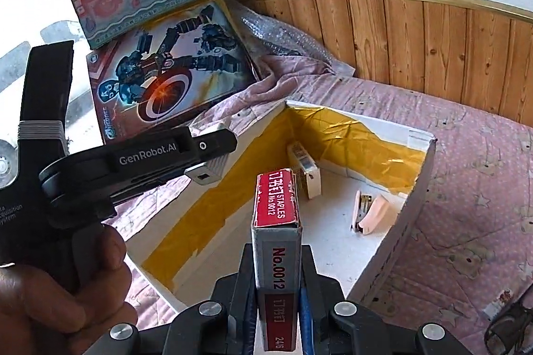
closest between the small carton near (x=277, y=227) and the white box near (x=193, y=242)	The small carton.
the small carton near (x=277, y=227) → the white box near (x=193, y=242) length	31 cm.
